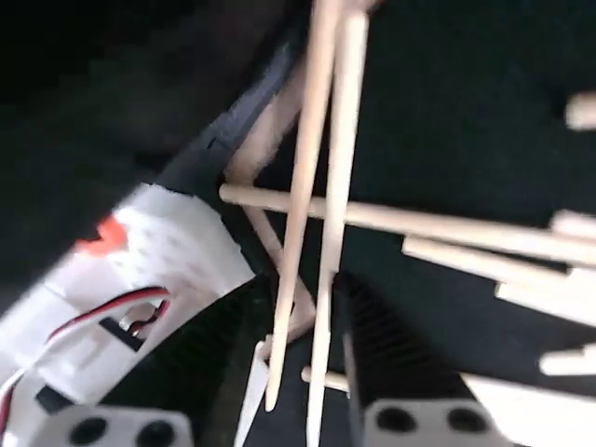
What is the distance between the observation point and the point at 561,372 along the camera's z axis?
0.141 m

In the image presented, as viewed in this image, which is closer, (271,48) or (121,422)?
(121,422)

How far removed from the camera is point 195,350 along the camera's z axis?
0.096 metres

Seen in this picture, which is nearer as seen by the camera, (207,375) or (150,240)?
(207,375)

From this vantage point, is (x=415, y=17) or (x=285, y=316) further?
(x=285, y=316)

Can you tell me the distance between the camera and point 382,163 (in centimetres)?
11.5

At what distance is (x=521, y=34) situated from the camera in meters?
0.089

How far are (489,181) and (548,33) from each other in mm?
37

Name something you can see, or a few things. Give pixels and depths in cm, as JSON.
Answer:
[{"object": "held chopsticks", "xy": [301, 186], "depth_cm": 12.0}]

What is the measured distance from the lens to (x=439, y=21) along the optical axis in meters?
0.092

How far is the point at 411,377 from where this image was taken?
0.283ft

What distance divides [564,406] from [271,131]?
142 millimetres

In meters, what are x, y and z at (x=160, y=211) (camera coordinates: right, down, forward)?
(-0.040, -0.002, 0.128)

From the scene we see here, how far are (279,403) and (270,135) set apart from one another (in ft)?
0.459

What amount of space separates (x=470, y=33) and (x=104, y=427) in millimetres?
106

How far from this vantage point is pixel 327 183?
124mm

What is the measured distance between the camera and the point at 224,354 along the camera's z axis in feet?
0.315

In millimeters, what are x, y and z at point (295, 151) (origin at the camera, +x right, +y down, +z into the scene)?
(1, -19, 121)
